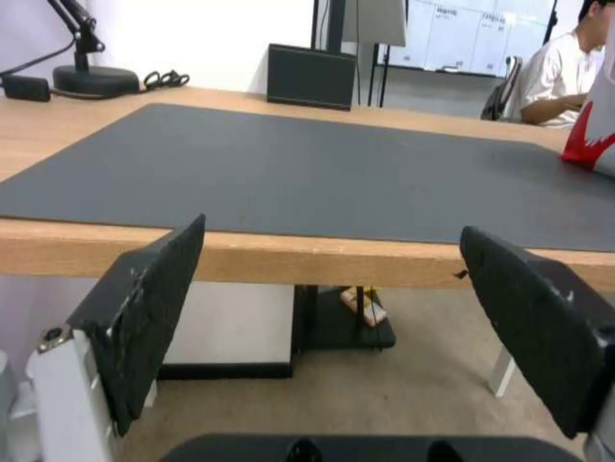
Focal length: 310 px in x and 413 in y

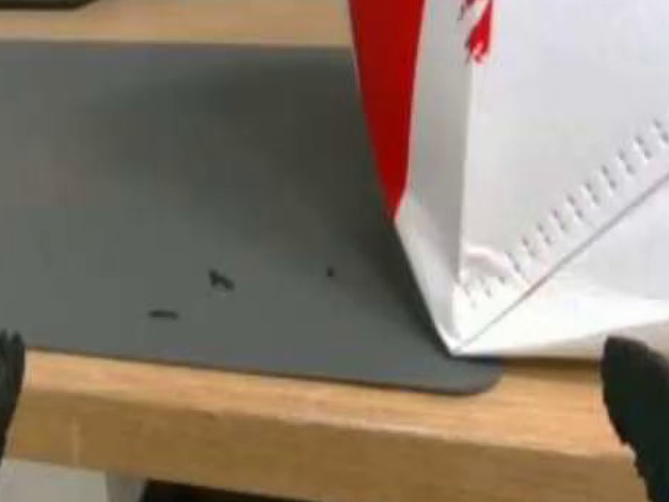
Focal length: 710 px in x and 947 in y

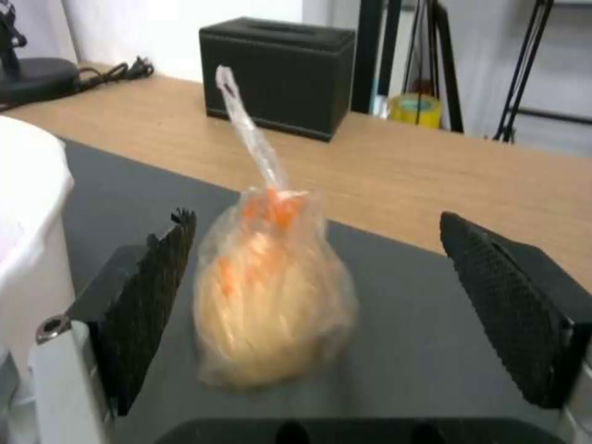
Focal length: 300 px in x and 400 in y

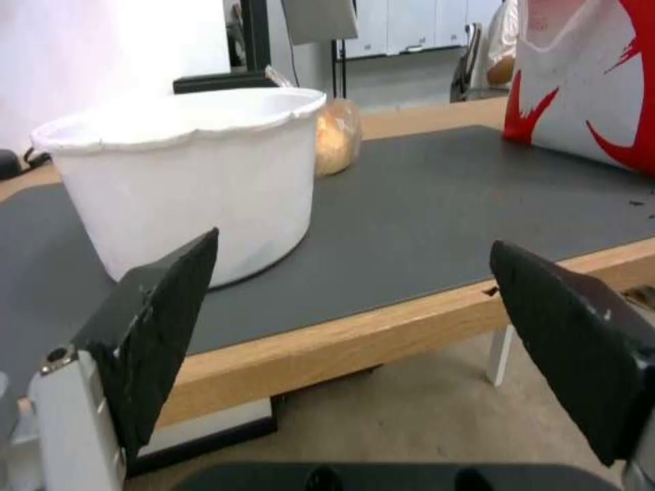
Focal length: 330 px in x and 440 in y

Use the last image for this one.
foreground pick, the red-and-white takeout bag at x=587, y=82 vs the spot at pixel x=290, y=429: The red-and-white takeout bag at x=587, y=82.
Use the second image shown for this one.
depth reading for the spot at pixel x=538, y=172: 0.208m.
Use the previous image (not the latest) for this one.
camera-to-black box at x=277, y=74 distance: 0.399m.
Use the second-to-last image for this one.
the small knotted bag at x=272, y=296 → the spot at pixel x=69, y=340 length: 0.097m.
